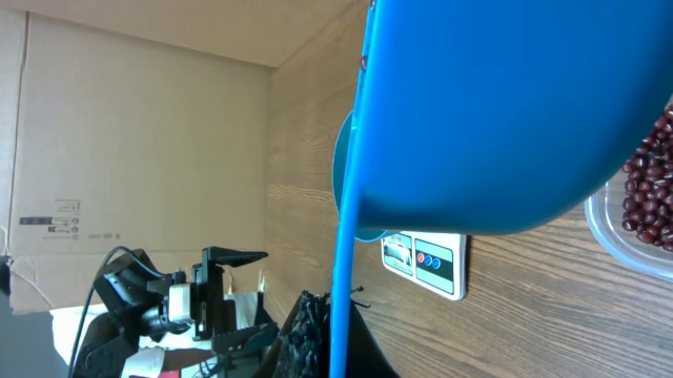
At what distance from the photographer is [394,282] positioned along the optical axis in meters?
0.516

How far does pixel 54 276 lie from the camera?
3.008 feet

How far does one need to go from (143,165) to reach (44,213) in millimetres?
268

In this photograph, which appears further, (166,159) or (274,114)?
(274,114)

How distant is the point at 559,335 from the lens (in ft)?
0.984

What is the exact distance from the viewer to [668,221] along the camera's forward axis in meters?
0.204

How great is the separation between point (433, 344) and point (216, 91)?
959mm

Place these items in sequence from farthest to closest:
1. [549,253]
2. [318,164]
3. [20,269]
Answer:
[20,269], [318,164], [549,253]

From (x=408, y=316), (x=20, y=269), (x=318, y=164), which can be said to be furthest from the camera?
(x=20, y=269)

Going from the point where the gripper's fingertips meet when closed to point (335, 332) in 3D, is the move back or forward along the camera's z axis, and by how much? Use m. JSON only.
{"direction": "back", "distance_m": 0.028}

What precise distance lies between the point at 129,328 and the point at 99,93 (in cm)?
74.6

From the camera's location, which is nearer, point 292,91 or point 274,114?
point 292,91

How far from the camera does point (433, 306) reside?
441 mm

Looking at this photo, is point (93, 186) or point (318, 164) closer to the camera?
point (318, 164)

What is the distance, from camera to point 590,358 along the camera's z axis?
27.9 cm

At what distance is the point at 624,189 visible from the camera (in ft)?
0.726

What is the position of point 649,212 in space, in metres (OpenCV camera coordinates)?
(0.194, 0.015, 0.208)

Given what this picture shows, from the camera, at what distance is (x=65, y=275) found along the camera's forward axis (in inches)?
36.59

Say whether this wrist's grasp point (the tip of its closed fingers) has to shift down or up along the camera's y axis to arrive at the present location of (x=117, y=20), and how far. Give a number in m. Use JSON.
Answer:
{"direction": "up", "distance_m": 0.449}

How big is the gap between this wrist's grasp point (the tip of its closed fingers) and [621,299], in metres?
0.282

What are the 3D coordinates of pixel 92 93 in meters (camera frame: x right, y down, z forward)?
(-0.662, -0.257, 0.926)

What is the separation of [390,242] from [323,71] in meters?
0.460

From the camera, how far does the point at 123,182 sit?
0.978 m

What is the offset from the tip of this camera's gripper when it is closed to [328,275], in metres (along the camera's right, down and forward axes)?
(-0.010, 0.151, 0.625)

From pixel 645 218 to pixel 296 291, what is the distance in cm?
78.3

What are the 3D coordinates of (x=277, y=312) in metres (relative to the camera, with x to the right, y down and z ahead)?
(-0.170, 0.378, 1.029)

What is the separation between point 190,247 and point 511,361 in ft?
3.197
